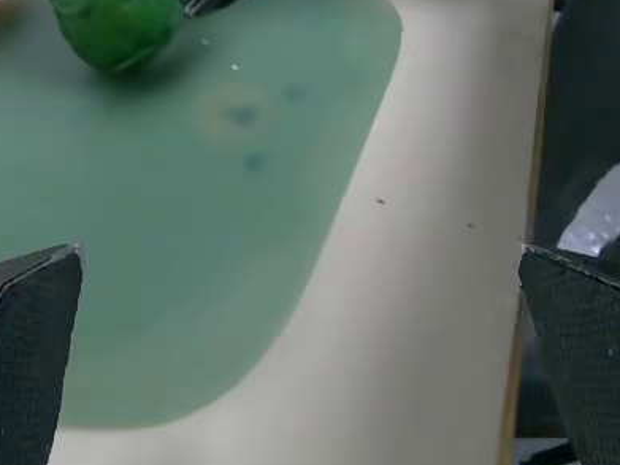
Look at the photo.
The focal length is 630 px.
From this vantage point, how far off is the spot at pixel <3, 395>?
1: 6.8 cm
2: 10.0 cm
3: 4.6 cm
1
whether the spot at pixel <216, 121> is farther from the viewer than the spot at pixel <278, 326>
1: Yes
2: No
1
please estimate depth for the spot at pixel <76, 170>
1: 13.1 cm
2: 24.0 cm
2
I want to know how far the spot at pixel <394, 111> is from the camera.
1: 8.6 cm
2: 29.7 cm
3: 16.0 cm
2
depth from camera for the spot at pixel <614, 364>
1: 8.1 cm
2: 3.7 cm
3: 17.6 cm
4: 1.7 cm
1
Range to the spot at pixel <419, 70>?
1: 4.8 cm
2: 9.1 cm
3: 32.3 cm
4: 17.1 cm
3
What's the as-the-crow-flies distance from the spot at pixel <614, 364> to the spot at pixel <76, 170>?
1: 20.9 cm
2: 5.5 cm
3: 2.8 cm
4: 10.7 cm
1
